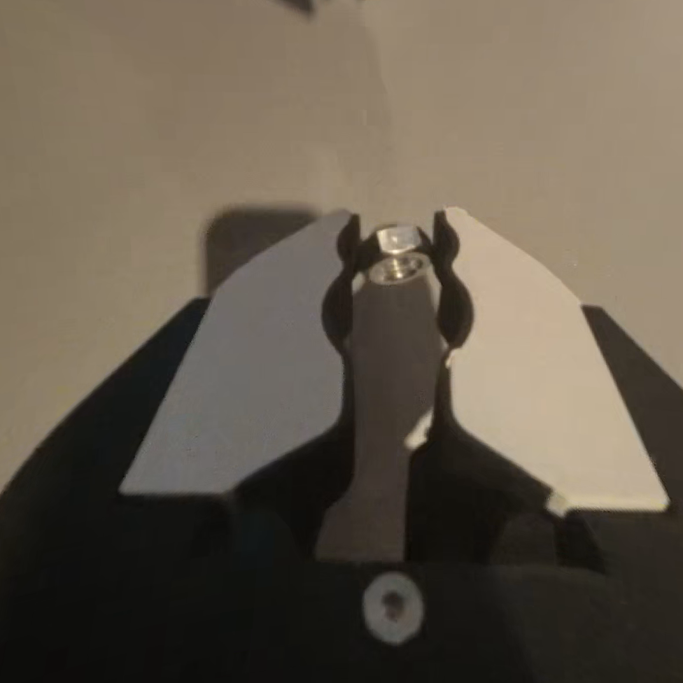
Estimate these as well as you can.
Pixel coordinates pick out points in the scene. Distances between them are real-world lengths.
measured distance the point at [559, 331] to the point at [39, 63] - 23 cm.
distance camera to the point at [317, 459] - 7 cm.
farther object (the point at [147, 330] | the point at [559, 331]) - The point at [147, 330].
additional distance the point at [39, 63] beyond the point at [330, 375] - 13 cm.
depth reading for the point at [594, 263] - 21 cm.
